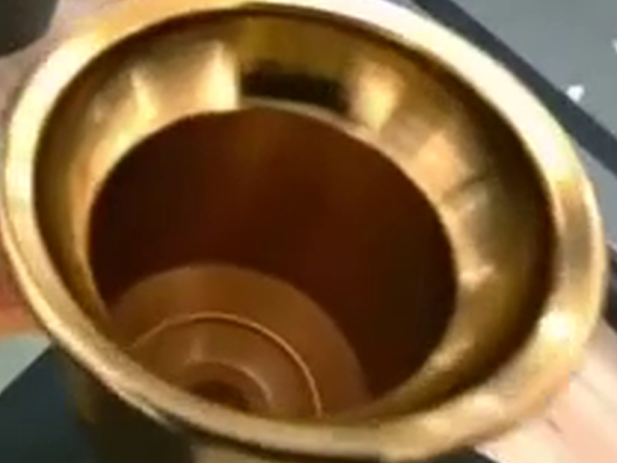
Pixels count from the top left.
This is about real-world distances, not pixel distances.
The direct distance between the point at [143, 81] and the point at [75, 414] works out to 3 centimeters.
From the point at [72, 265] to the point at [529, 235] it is 3 centimeters.
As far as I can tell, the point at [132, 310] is 9 centimeters from the camera.
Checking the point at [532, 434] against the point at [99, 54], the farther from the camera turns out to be the point at [532, 434].
